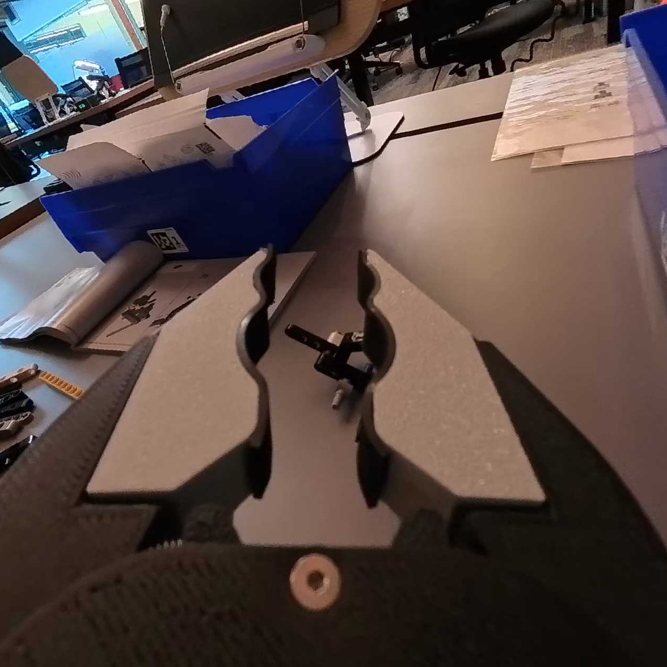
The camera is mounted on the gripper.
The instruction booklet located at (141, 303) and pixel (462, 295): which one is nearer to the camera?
Pixel (462, 295).

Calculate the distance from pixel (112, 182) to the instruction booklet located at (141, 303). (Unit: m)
~0.116 meters.

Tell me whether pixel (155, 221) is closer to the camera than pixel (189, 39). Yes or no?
Yes.

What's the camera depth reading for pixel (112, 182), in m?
~0.372 meters.

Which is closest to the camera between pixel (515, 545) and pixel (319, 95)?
Pixel (515, 545).

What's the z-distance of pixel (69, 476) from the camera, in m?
~0.066 meters.

